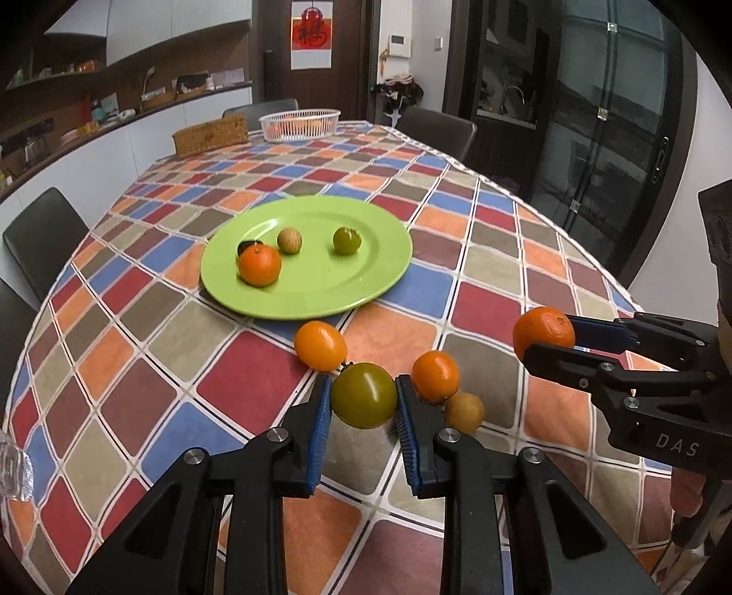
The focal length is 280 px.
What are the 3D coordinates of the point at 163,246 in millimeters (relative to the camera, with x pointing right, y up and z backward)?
(-276, 90, -312)

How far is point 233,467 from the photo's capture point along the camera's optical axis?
2.78 inches

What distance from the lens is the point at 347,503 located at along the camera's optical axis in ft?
0.44

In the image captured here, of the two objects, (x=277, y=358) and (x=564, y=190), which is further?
(x=564, y=190)

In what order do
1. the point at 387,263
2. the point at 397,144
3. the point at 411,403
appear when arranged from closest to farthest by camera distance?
the point at 411,403, the point at 387,263, the point at 397,144

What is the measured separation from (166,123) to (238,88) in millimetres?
526

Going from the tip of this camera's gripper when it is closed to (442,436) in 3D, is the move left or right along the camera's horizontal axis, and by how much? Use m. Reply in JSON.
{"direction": "right", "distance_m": 0.025}

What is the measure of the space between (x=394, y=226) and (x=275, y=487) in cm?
28.6

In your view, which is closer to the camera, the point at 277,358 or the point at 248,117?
the point at 277,358

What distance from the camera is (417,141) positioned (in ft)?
2.40

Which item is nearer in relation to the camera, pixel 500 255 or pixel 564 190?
pixel 500 255

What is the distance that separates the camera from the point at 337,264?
10.88 inches

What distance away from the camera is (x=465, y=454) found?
0.07 metres

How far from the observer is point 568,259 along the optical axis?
0.33 metres

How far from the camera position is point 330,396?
0.12 metres

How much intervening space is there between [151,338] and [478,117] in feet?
7.52

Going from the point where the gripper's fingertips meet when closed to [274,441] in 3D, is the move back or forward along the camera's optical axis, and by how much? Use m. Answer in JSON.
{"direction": "back", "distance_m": 0.053}

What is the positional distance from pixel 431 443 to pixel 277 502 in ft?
0.16

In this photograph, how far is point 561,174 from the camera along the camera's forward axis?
3.290 ft

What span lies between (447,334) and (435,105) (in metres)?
2.07

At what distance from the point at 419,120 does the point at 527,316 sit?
84.1cm

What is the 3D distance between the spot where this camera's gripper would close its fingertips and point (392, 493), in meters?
0.07

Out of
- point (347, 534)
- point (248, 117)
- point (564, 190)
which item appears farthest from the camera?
point (564, 190)

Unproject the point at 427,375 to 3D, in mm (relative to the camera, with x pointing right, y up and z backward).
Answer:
(41, -41, -172)

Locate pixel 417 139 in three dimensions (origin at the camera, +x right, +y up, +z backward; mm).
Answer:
(165, 523, -732)

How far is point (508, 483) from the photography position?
6.3 cm

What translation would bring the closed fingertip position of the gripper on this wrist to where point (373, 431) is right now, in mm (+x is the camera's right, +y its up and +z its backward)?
(7, -42, -37)
